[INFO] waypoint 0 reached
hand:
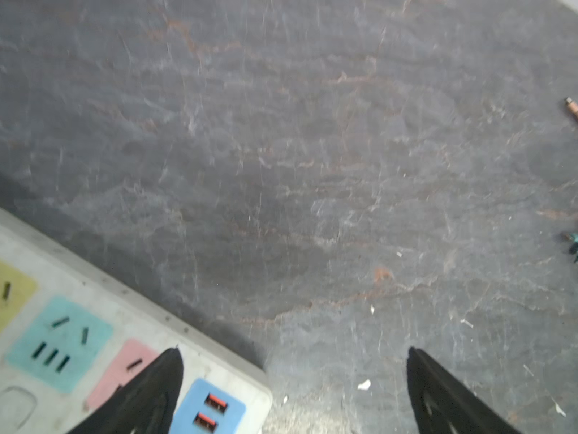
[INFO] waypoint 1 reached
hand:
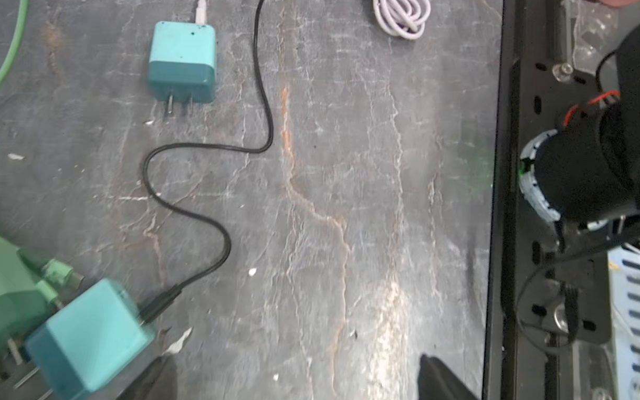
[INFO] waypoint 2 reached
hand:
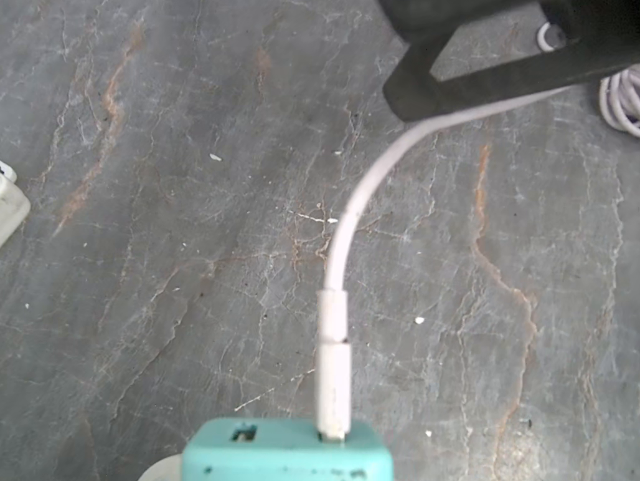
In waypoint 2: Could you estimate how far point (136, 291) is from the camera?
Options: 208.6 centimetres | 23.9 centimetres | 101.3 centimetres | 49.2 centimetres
23.9 centimetres
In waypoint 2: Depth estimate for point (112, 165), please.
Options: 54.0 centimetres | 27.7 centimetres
27.7 centimetres
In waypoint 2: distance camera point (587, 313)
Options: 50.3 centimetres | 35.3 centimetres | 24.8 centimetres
24.8 centimetres
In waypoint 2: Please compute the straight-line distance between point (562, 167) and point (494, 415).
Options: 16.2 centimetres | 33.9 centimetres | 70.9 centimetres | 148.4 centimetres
16.2 centimetres
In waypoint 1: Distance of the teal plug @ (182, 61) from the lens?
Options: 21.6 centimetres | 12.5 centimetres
21.6 centimetres
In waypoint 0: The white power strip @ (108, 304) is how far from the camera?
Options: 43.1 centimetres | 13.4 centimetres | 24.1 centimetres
13.4 centimetres
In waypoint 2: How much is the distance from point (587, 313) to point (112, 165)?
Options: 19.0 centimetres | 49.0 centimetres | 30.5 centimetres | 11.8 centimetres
30.5 centimetres
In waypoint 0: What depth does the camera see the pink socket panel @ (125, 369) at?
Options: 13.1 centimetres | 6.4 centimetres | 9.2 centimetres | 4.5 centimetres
13.1 centimetres
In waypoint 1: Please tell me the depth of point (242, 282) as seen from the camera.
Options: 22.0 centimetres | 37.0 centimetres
22.0 centimetres
